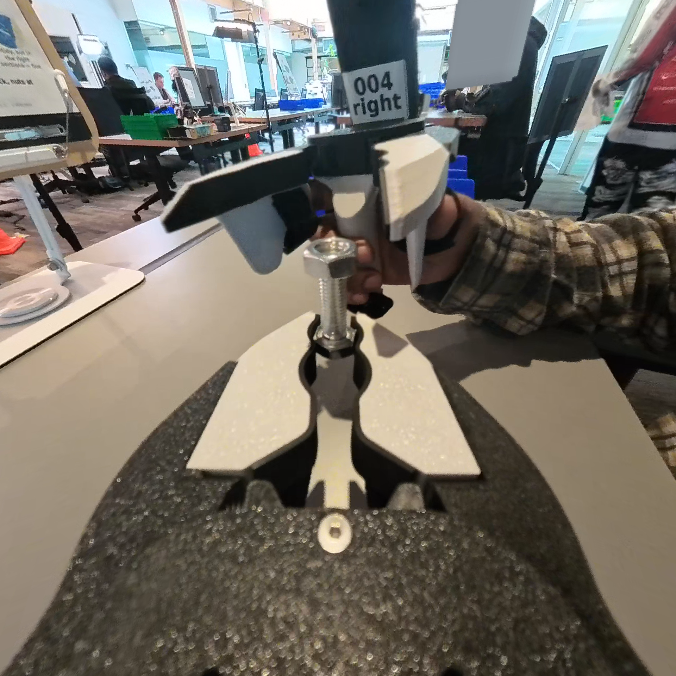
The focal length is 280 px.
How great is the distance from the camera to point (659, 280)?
9.78 inches

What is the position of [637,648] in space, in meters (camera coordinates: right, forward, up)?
(0.142, 0.134, -0.147)

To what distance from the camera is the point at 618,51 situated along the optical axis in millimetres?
3168

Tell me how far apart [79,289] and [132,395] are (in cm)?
24.2

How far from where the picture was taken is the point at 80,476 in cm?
19.9

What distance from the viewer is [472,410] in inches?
3.11

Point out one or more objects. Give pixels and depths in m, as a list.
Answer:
- bolt (332, 306): 0.101 m

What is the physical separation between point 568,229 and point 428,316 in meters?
0.146

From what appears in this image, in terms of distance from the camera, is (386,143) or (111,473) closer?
(386,143)

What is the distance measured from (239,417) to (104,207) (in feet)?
13.994

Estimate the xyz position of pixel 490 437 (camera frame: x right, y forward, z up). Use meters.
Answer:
(0.038, 0.072, -0.025)

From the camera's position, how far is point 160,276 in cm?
41.7

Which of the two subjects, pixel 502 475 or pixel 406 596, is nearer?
pixel 406 596

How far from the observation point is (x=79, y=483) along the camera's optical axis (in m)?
0.196

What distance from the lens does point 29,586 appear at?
0.155 metres

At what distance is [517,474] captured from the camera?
63 mm

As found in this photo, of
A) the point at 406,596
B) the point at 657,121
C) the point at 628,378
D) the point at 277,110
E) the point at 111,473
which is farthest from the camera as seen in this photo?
the point at 277,110

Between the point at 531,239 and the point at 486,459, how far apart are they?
229 mm
